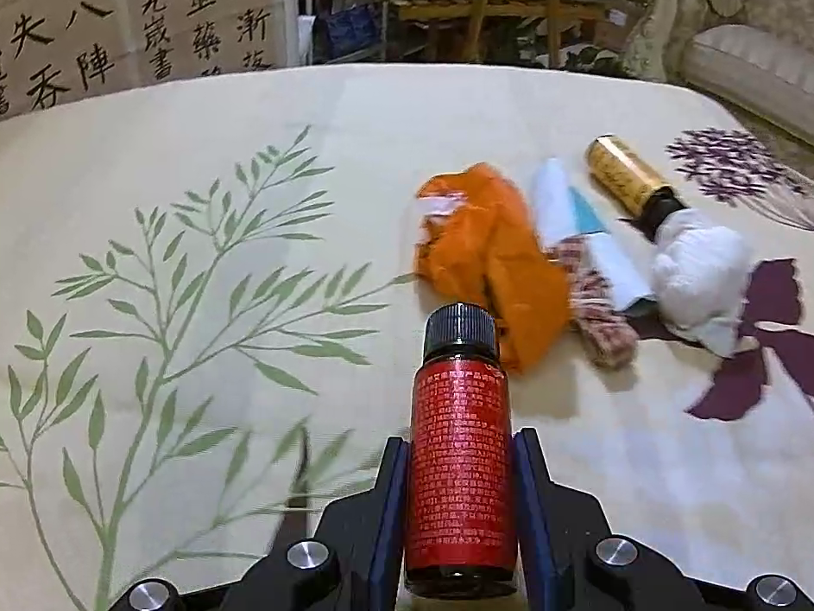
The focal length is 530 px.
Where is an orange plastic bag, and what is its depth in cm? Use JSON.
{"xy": [484, 258], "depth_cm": 16.7}
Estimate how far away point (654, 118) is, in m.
0.341
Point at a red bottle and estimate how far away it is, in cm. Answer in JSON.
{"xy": [460, 519], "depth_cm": 9.8}
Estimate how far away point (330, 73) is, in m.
0.358
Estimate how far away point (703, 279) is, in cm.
18.2
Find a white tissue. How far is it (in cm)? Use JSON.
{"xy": [704, 262], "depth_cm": 18.2}
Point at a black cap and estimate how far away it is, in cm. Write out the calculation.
Position in the image: (460, 324)
Edge pixels: (425, 332), (495, 331)
Size in the image = √((495 − 425)² + (332 − 331)²) = 70 px
Actual size ≈ 1.8 cm
Depth = focal length × actual size ÷ size in the image = 530 × 1.8 ÷ 70 = 13.6 cm
